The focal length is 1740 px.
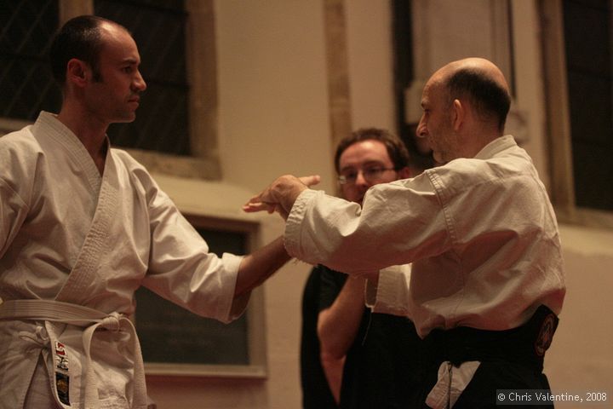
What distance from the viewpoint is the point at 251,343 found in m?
9.23

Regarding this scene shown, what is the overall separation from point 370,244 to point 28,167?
1086mm

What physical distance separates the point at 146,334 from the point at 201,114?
190cm

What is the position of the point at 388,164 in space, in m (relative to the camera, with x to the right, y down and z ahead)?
(0.31, -0.15, 6.56)

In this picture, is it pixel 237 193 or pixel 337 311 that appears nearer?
pixel 337 311

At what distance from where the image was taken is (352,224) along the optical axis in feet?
15.1

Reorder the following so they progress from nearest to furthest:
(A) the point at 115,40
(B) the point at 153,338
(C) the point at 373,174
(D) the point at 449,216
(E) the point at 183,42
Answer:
1. (D) the point at 449,216
2. (A) the point at 115,40
3. (C) the point at 373,174
4. (B) the point at 153,338
5. (E) the point at 183,42

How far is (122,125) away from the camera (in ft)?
31.0

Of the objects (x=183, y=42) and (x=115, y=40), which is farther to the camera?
(x=183, y=42)

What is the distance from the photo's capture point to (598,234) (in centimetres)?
1233

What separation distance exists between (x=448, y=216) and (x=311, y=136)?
5356mm

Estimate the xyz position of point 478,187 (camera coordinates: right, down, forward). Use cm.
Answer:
(45, -4, 454)

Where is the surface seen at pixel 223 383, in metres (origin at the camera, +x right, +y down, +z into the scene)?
(-0.42, 0.90, 8.78)

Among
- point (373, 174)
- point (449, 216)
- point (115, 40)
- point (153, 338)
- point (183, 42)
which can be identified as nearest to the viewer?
point (449, 216)

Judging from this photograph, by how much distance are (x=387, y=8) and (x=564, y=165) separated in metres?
2.48

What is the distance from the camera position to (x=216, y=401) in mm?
8669

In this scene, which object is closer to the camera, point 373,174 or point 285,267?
point 373,174

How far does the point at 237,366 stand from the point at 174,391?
2.30 feet

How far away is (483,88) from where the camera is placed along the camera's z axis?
487cm

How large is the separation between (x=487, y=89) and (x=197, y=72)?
17.9ft

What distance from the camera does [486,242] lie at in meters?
4.59

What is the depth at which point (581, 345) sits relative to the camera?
38.0 feet

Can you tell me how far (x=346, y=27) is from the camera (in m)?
10.1
